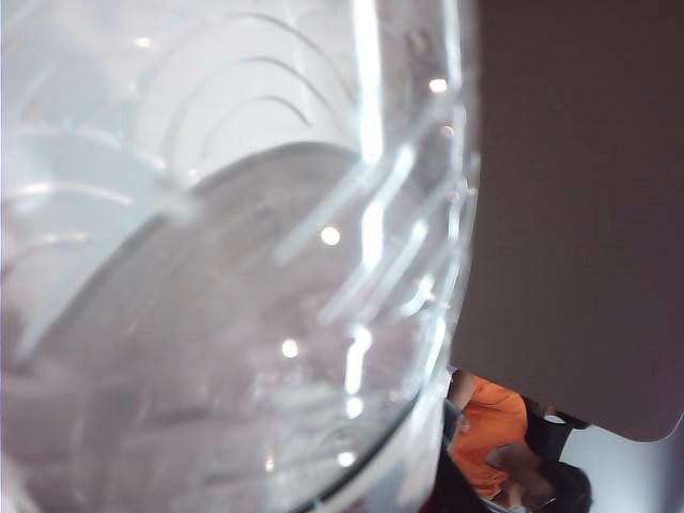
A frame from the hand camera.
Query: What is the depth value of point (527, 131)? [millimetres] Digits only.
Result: 441
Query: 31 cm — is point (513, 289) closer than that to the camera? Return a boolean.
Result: false
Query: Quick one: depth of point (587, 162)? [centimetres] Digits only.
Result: 42
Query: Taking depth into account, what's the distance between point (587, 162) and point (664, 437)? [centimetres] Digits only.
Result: 28
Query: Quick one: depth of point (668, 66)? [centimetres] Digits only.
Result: 37
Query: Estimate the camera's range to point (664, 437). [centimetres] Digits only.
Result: 47
